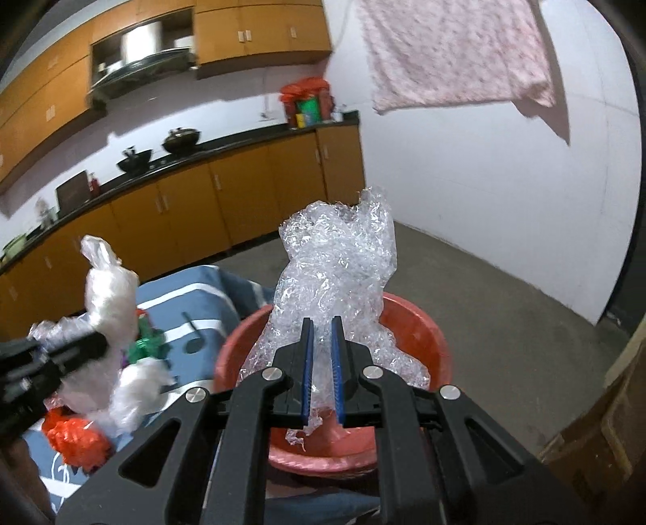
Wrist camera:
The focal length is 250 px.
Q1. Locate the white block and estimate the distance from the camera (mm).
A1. Can't see any white block.

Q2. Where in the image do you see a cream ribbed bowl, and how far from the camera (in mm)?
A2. Not visible.

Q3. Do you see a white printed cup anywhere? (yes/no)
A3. No.

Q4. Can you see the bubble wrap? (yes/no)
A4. Yes.

